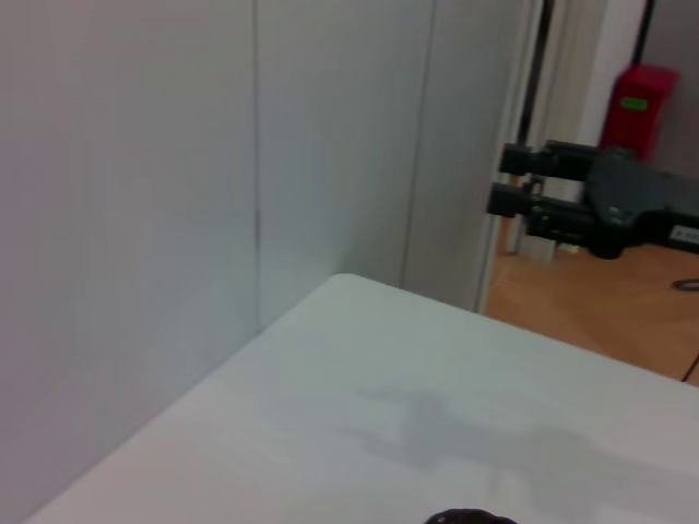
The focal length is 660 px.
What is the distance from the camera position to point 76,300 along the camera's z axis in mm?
486

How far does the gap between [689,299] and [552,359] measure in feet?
5.977

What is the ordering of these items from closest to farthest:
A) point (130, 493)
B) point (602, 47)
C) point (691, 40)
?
1. point (130, 493)
2. point (602, 47)
3. point (691, 40)

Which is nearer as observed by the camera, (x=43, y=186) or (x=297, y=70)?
(x=43, y=186)

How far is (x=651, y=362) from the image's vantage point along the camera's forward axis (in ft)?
6.463

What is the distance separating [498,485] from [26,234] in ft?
1.358

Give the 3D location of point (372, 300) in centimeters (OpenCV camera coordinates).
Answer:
(3.7, 4.4, 80.4)

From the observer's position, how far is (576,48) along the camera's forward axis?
203.4 centimetres

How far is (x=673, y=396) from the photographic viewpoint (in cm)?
67.2

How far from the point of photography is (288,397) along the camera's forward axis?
646mm

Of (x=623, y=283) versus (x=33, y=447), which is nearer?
(x=33, y=447)

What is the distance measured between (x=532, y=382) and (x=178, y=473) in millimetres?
357

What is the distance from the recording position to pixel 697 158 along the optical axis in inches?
107.86

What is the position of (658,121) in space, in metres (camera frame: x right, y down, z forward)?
(1.195, -0.543, 2.544)

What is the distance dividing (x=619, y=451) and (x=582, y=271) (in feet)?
6.267

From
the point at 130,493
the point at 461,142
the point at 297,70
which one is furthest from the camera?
the point at 461,142

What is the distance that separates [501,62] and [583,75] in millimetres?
940

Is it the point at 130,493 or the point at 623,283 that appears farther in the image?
the point at 623,283

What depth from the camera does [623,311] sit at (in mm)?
2197

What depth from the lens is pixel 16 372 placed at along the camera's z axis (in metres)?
0.456

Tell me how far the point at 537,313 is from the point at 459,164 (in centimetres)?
111.0

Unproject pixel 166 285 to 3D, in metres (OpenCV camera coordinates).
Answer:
(-0.150, 0.018, 0.572)

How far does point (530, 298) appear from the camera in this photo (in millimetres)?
2240
